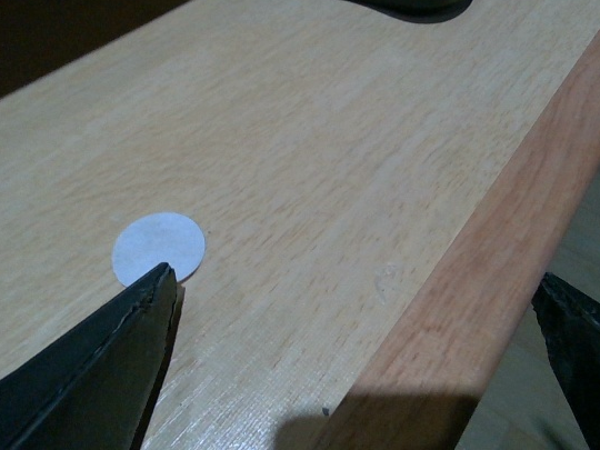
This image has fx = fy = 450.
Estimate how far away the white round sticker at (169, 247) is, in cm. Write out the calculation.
Actual size: about 2.5 cm
Opposite edges: (111, 251), (206, 245)
Apparent size = sqrt((206 - 111)^2 + (251 - 245)^2) = 95 px
Depth = focal length * actual size / apparent size = 450 * 2.5 / 95 = 11.8 cm
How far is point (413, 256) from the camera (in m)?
0.117
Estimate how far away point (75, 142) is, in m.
0.143
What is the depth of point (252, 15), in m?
0.196
